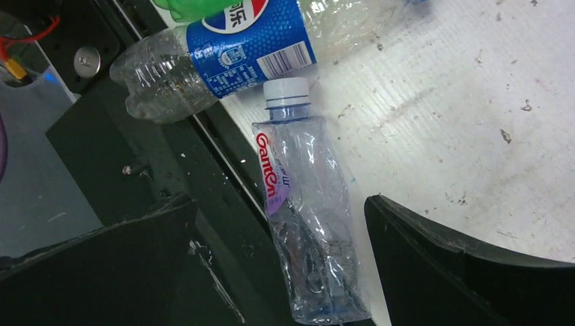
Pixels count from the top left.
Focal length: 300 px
**Question:** What's the z-distance of the blue Pepsi label from the camera?
**Answer:** ~185mm

**Question:** Find the true width of the white cap.
**Answer:** ~18mm

**Question:** what is distance of the white cap to the camera
**Answer:** ~200mm

**Question:** How long is the white cap, as best you can tell?
**Answer:** ~30mm

